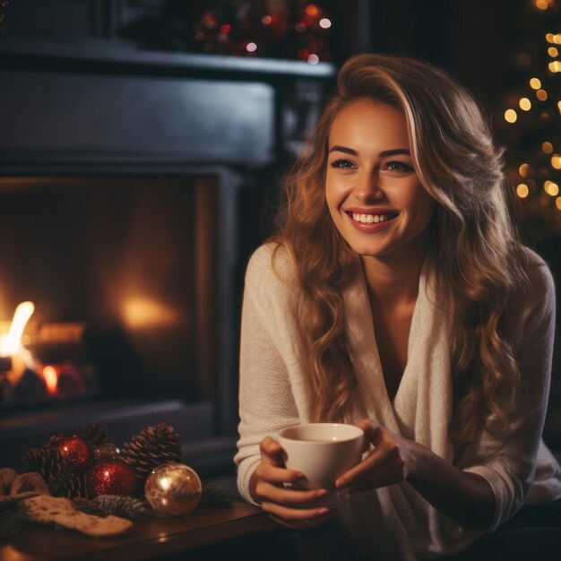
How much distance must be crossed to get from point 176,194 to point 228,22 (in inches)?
20.8

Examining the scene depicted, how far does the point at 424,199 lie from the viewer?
1.50 metres

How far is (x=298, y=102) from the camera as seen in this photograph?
2828 mm

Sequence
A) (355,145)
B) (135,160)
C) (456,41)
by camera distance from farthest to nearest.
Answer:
(456,41)
(135,160)
(355,145)

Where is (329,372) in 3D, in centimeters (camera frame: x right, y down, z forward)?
(8, 15, 150)

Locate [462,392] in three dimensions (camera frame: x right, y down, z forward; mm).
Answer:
(311, 192, 1559)

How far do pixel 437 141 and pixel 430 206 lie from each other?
0.39ft

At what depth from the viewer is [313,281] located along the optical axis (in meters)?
1.54

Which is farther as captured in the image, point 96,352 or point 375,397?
point 96,352

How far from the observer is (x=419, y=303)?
157 centimetres

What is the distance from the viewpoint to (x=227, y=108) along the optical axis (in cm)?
270

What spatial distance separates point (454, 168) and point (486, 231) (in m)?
0.18

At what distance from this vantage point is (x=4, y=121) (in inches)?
90.0

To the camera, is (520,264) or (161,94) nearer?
(520,264)

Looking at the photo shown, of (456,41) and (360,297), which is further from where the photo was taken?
(456,41)

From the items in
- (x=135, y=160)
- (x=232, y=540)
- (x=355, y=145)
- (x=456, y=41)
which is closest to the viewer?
(x=232, y=540)

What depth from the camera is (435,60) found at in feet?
10.7

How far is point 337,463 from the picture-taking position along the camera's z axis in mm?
1098

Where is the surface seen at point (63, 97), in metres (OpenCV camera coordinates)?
(-0.57, -0.48, 2.38)

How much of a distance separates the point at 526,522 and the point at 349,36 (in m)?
1.84

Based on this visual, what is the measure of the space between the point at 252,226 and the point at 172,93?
479mm

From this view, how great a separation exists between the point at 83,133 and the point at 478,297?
4.26 ft

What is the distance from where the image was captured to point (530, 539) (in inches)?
54.7
